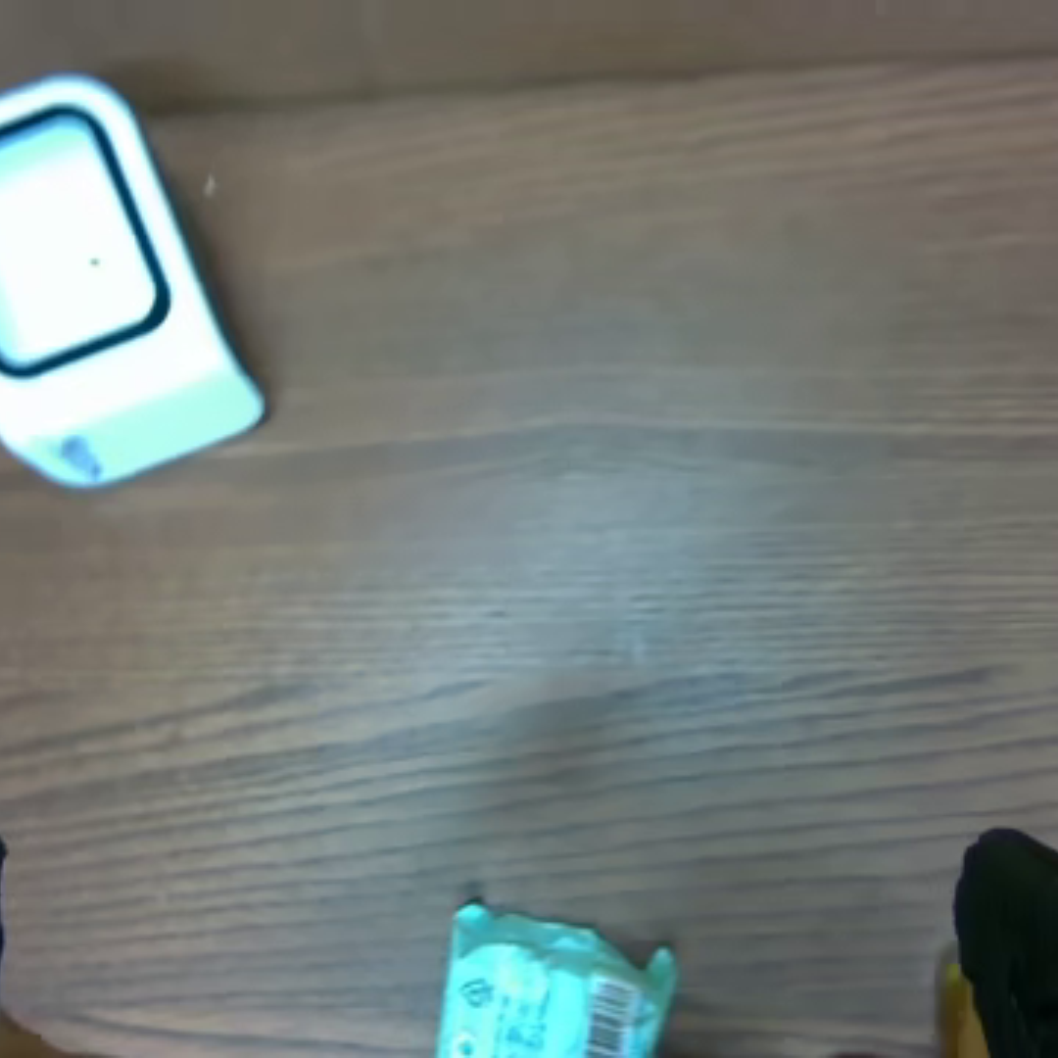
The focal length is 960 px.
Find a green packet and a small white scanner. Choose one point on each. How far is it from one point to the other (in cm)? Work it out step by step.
Green packet: at (548, 994), depth ~ 32.6 cm
Small white scanner: at (110, 383), depth ~ 33.7 cm
Offset in the image plane ~ 26.2 cm
Depth offset = 33.7 - 32.6 = 1.1 cm
Straight-line distance = sqrt(offset in the image plane**2 + depth offset**2) = sqrt(26.2**2 + 1.1**2) = 26.2 cm
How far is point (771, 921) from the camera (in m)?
0.340
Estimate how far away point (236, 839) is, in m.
0.362
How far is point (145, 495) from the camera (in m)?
0.391
